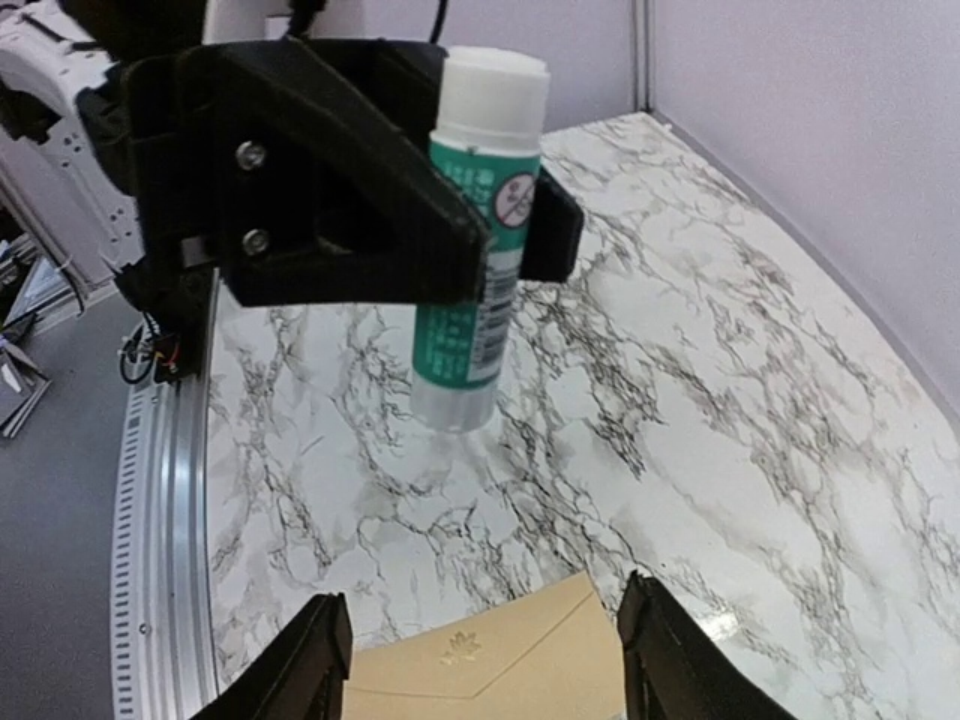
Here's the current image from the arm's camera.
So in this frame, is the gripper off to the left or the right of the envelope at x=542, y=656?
left
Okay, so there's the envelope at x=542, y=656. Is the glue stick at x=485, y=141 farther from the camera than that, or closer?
closer
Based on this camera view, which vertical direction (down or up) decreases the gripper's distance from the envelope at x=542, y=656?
down
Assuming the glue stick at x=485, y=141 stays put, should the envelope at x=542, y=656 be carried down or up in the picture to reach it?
up
